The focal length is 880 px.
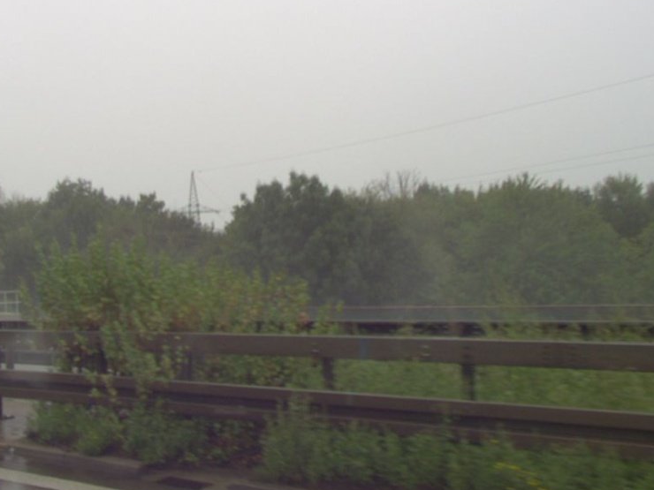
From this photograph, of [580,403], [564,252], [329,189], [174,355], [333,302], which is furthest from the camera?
[329,189]

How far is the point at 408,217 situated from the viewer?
2462 inches

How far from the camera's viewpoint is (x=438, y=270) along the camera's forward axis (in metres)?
56.9

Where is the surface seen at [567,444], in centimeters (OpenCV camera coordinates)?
(153, 127, 596)

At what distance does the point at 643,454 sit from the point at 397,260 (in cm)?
4957

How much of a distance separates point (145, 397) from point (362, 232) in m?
45.3

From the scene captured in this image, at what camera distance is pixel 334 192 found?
174 ft

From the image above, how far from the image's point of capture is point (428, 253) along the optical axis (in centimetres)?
5734

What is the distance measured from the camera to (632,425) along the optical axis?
232 inches

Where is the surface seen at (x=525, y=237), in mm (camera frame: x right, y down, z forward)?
(11059, -380, 52702)

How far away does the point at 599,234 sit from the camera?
4995 centimetres

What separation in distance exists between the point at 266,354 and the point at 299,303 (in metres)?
1.89

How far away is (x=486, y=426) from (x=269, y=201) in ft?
155

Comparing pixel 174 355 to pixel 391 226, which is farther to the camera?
pixel 391 226

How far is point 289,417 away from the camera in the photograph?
7.05 m

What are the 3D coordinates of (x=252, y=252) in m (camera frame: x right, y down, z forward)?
(-4.38, 0.46, 51.11)

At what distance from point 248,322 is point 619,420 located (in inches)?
158

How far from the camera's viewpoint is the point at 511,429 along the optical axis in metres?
6.26

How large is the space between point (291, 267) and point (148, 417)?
2350mm

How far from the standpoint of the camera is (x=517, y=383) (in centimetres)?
819

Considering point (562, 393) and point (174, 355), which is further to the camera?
point (174, 355)

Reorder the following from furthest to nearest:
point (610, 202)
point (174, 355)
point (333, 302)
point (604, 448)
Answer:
point (610, 202) > point (333, 302) > point (174, 355) > point (604, 448)

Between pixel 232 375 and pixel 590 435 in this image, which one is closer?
pixel 590 435
